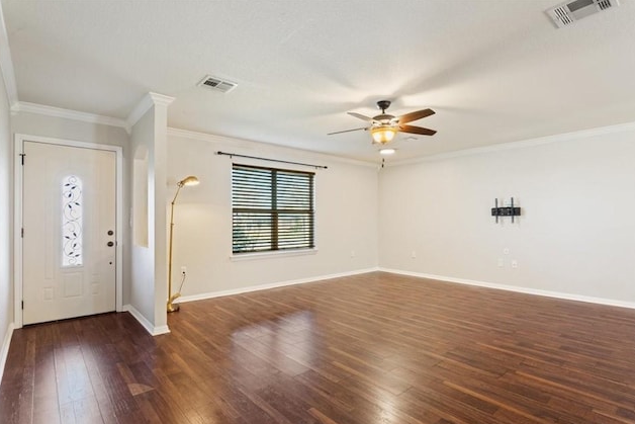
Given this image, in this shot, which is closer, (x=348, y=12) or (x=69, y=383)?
(x=348, y=12)

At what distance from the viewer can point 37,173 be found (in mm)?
3954

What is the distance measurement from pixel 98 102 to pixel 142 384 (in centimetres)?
309

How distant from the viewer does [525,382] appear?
2513 mm

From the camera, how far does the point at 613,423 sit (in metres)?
2.02

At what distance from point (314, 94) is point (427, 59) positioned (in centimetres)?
122

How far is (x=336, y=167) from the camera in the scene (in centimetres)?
717

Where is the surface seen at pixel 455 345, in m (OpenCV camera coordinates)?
(1.36, 1.32, 3.25)

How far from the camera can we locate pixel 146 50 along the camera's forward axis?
2627mm

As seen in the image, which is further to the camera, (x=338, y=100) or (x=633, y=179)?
(x=633, y=179)

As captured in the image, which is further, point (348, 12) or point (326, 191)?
point (326, 191)

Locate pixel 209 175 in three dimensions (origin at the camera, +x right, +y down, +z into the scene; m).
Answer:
(-1.73, -0.58, 5.30)

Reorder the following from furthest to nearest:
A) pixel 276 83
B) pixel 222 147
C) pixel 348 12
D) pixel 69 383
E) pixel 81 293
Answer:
pixel 222 147 → pixel 81 293 → pixel 276 83 → pixel 69 383 → pixel 348 12

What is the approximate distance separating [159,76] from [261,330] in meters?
2.82

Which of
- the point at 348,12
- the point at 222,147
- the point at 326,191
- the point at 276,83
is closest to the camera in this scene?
the point at 348,12

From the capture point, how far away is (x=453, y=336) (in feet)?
11.5

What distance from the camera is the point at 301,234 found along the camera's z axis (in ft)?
21.7

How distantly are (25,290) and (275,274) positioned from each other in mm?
3453

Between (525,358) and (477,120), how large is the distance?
3019mm

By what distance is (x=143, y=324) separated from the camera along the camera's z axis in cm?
387

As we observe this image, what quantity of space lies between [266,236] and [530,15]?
4.83m

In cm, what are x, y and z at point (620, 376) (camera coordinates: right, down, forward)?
(239, 130, 260)

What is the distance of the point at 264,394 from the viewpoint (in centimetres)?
237
